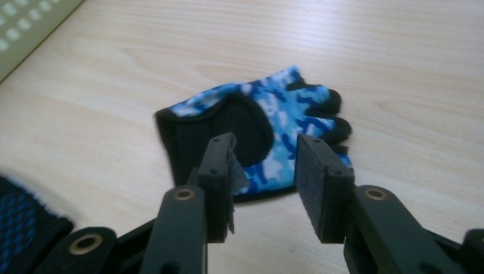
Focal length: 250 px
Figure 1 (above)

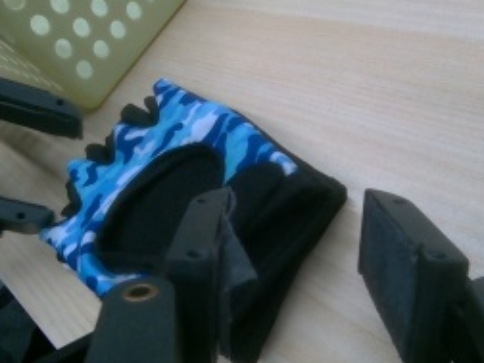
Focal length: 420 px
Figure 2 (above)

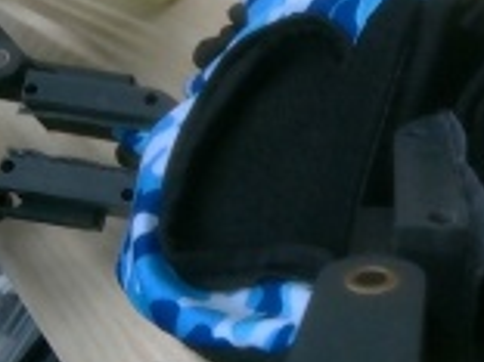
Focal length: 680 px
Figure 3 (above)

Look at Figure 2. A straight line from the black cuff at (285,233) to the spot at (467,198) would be 0.061 metres long.
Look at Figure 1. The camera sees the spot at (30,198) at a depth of 0.162 metres.
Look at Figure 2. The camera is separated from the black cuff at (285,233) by 0.124 metres.
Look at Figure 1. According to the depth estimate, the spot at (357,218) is 0.065 metres from the camera.
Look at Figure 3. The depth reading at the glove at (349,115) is 0.104 metres.
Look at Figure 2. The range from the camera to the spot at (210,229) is 0.080 metres.
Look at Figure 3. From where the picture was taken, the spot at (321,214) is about 0.099 metres away.
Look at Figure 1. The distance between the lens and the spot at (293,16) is 0.235 metres.
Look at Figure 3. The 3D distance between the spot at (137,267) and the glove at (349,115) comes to 0.038 metres.
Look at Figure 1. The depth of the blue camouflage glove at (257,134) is 0.163 metres.
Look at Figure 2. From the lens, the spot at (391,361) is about 0.117 metres away.
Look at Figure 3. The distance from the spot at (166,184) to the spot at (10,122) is 0.187 metres.
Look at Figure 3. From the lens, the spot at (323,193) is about 0.101 metres away.
